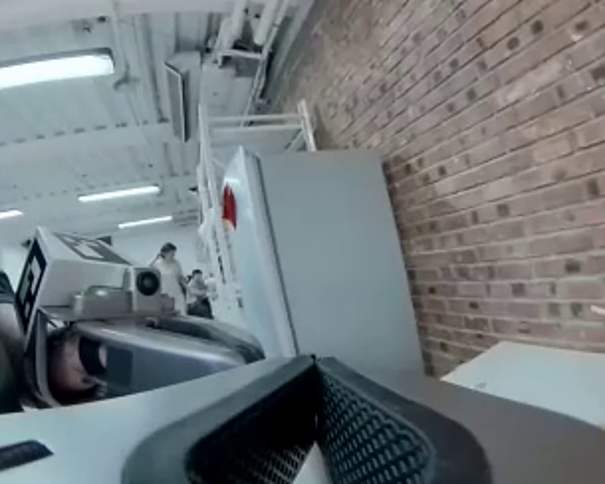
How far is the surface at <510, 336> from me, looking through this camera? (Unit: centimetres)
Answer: 78.8 centimetres
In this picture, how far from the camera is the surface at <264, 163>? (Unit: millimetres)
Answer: 941 millimetres
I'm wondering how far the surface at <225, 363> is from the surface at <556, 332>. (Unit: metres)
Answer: 0.897 metres
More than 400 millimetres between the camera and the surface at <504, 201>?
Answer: Yes
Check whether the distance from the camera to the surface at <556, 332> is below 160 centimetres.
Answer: Yes
